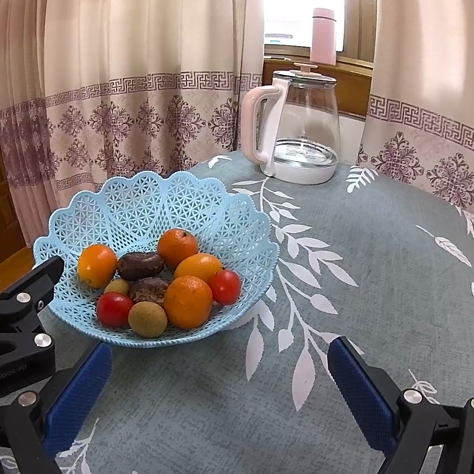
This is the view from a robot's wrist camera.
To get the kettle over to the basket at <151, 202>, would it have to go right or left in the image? Left.
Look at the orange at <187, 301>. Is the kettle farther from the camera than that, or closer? Farther.
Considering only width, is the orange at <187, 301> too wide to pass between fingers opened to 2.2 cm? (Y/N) Y.
